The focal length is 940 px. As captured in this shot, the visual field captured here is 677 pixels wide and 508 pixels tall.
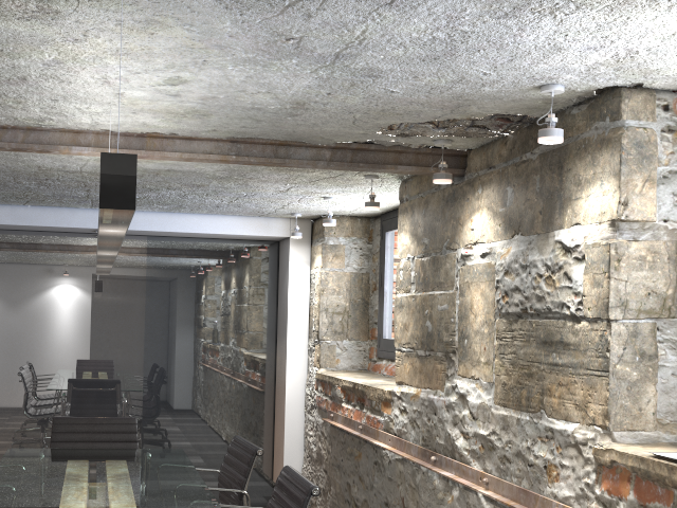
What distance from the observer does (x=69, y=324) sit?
6.72 metres

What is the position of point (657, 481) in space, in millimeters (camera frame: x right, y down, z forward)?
(864, 618, 2592)

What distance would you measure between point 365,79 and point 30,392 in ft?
15.2

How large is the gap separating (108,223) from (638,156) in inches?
64.5

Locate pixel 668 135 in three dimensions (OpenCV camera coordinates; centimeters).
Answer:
(100, -35, 297)

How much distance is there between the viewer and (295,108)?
10.8ft

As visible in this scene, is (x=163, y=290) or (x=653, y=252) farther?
(x=163, y=290)

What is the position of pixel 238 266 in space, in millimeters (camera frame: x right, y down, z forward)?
(-753, 91, 7033)

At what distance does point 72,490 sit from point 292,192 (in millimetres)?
2328

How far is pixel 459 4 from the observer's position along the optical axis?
2217mm

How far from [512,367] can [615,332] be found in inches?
26.3

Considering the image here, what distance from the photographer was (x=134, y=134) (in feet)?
12.3

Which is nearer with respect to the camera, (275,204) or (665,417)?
(665,417)

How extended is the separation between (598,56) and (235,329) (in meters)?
4.74

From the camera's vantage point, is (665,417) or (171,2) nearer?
(171,2)

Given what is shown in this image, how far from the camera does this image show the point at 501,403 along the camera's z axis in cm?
359

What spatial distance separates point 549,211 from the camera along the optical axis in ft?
10.9

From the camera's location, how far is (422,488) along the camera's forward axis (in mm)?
4299

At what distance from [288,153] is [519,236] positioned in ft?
3.37

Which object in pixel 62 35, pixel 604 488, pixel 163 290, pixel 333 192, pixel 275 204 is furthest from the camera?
pixel 163 290

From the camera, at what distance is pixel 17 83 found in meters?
2.97

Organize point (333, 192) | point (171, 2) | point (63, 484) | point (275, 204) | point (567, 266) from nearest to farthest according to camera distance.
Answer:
point (171, 2) → point (567, 266) → point (63, 484) → point (333, 192) → point (275, 204)

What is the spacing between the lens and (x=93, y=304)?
22.2 feet
